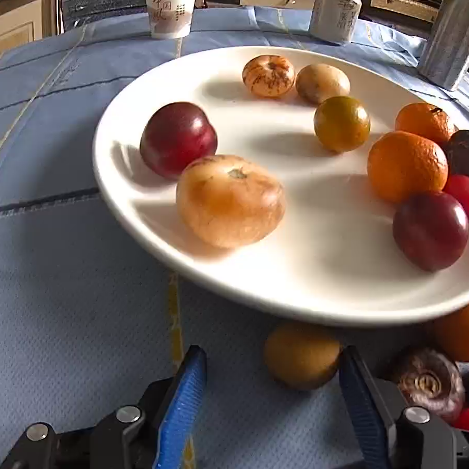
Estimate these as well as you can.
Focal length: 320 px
Operator: If a depth image from this camera shows near things brighter, would the small tan round fruit located at (229, 201) appear brighter than the paper cup?
Robot: yes
Operator: A laser rangefinder at the camera fires one pulse that strikes both the paper cup and the small tan round fruit located at (229, 201). Does the reflection off the paper cup come back later?
Robot: yes
Operator: Which way should the wrist camera pan, right or left, to bring the plate located at (332, 264) to the middle of the image?
Robot: right
